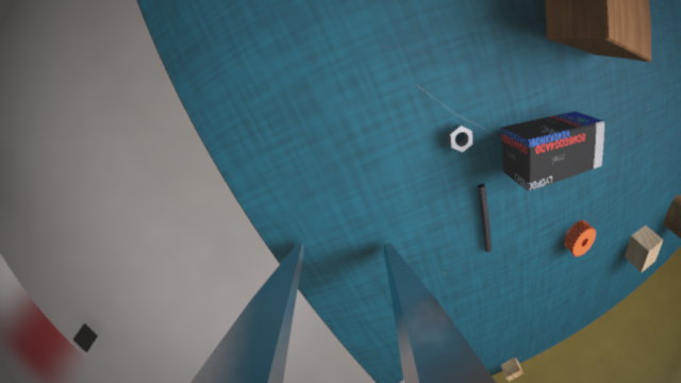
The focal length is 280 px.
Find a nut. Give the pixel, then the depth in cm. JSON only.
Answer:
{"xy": [465, 139], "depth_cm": 14.1}

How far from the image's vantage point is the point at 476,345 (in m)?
0.23

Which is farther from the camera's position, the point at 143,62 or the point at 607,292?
the point at 143,62

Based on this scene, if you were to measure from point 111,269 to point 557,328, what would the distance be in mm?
2010

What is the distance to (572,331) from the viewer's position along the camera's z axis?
24.4cm

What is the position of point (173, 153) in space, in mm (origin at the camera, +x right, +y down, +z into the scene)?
(-662, -150, 952)

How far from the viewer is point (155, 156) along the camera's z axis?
3.138 feet

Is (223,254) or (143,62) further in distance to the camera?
(223,254)

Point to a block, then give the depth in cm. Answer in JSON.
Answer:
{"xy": [512, 369], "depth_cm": 24.3}

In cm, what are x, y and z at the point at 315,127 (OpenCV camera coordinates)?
(-1.3, -3.4, 14.3)

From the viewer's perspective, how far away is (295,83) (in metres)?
0.13

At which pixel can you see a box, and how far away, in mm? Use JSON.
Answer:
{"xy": [551, 148], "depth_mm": 114}

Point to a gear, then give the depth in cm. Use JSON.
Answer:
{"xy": [578, 235], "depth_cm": 16.1}

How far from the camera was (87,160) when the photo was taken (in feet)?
3.13

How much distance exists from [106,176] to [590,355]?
1.80m

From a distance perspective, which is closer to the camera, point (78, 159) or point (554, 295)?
point (554, 295)

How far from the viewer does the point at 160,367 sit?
1786 mm

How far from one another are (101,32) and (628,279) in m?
1.68

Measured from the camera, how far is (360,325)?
8.27 inches

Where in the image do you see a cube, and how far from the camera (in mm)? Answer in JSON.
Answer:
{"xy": [595, 31], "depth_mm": 75}

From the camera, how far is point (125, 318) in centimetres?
147.9

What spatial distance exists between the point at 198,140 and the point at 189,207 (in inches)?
12.09
